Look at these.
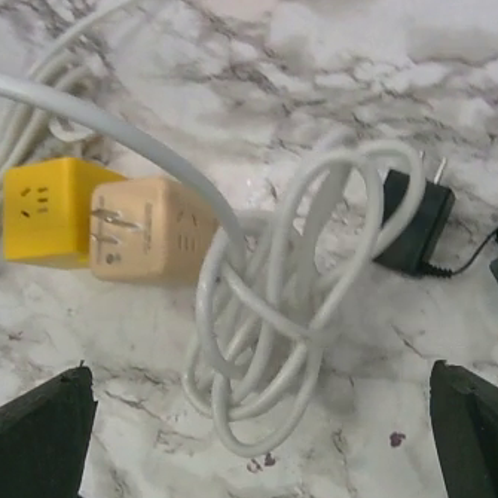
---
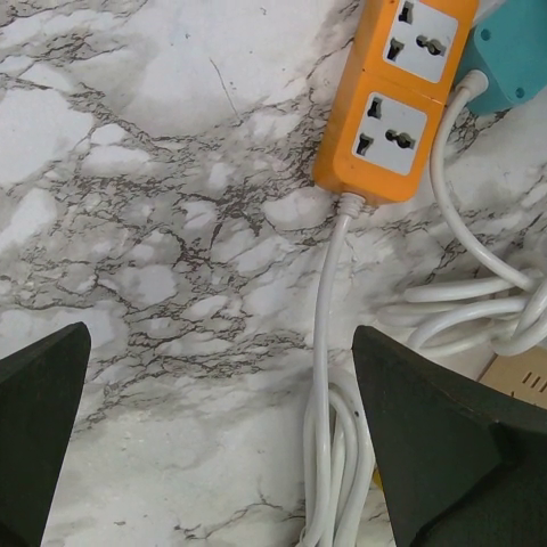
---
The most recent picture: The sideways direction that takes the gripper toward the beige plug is right.
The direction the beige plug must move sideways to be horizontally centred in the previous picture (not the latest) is right.
